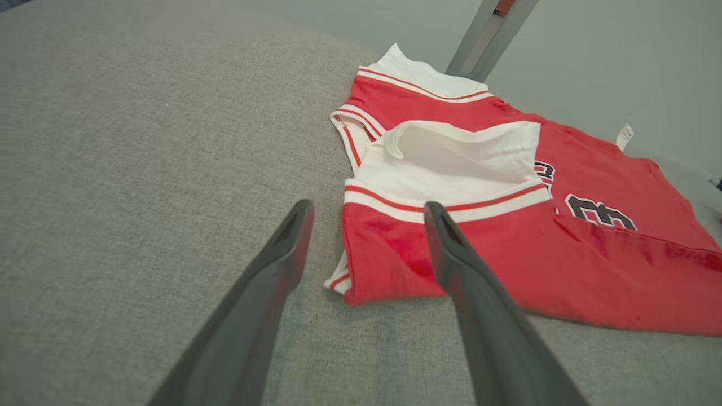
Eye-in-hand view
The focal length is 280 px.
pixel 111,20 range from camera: 24.0 cm
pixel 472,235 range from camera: 17.9 cm
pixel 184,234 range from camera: 14.2 cm
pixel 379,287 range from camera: 13.3 cm
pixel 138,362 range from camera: 11.0 cm
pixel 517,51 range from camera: 59.2 cm
